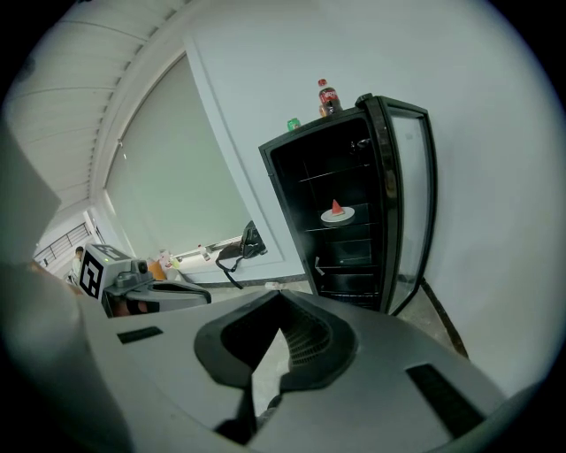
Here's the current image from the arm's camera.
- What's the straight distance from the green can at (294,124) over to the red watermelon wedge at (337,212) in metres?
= 0.477
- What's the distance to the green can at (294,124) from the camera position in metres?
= 0.559
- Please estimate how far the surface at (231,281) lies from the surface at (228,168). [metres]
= 1.091
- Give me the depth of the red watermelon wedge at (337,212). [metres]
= 0.587
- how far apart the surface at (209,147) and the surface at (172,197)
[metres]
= 0.728
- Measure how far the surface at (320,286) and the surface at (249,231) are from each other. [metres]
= 0.670
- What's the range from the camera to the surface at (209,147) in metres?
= 0.849
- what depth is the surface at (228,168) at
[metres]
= 0.860
